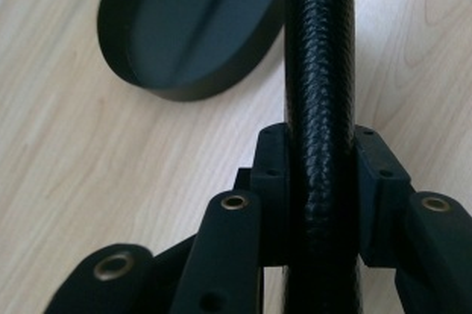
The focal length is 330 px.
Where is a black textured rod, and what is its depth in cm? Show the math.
Pixel: (319, 87)
Edge pixels: (292, 131), (352, 131)
Size in the image = 352 - 292 = 60 px
Physical size ≈ 1.7 cm
Depth = focal length · physical size / size in the image = 330 · 1.7 / 60 = 9.3 cm
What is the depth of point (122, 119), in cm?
27.4
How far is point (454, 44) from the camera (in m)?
0.199
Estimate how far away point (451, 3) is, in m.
0.205
